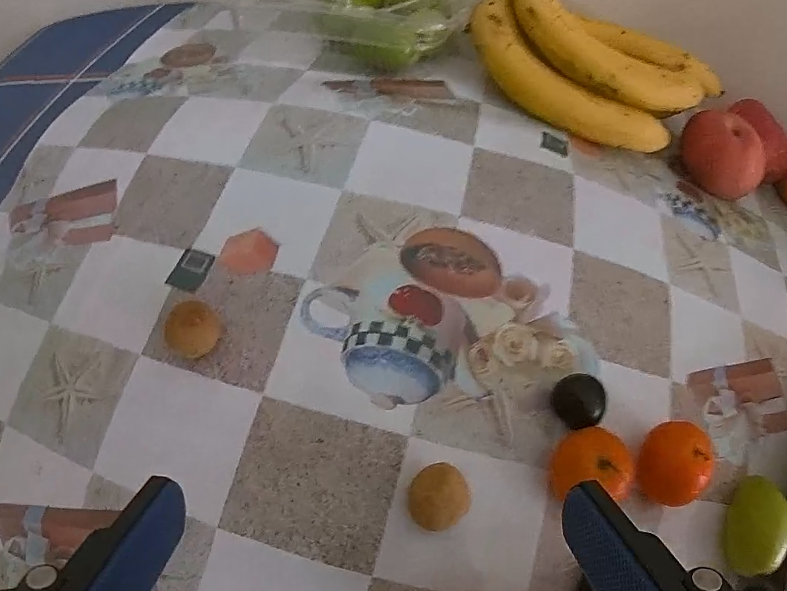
depth from camera for the small brown fruit at (437, 496)
Answer in cm. Say it as you would aloud.
sixteen centimetres

Confirm or deny: the small brown fruit at (437, 496) is wider than 1.3 centimetres.
yes

Please tell me the depth of the orange at (676, 462) as seen from the camera. Answer in cm. Say it as you would aloud.
sixteen centimetres

